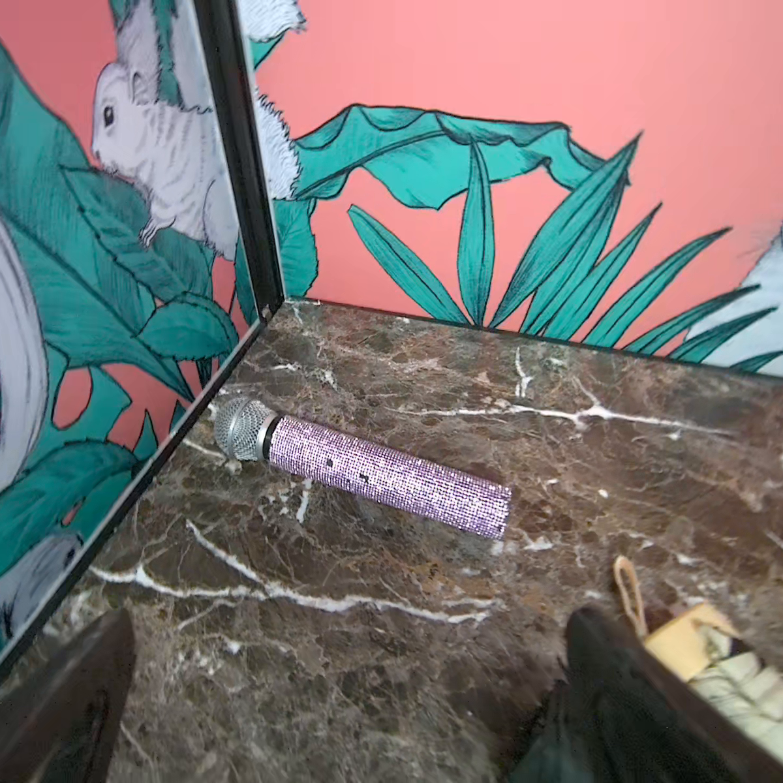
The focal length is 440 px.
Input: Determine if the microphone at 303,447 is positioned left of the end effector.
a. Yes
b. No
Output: a. Yes
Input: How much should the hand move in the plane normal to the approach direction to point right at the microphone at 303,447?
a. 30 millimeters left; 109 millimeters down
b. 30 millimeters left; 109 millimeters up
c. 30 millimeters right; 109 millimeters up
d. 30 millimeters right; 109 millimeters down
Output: a. 30 millimeters left; 109 millimeters down
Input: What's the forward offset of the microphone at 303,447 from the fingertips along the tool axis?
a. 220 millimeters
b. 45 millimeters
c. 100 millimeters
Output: a. 220 millimeters
